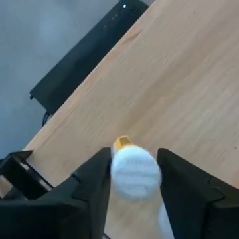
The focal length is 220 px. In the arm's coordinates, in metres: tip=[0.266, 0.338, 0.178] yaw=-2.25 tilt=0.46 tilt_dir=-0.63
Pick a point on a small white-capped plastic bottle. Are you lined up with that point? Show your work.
Small white-capped plastic bottle: at (135, 174)
Going straight down, the gripper lands at: (138, 158)
Offset right in the image: about -0.003 m
Offset up in the image: about -0.005 m
Image right, in the arm's axes = (cos(yaw), sin(yaw)) = (cos(-2.25), sin(-2.25)) = (-0.628, -0.778)
Image up, in the arm's axes = (-sin(yaw), cos(yaw)) = (0.778, -0.628)
Move = offset right * image right + offset up * image up = -0.003 * (-0.628, -0.778) + (-0.005) * (0.778, -0.628) = (-0.002, 0.005) m
Goal = tip + move = (0.266, 0.338) + (-0.002, 0.005) = (0.264, 0.343) m
Length of the move = sqrt((-0.002)^2 + 0.005^2) = 0.005 m
Lined up (within 0.02 m)? 0.005 < 0.02, so yes
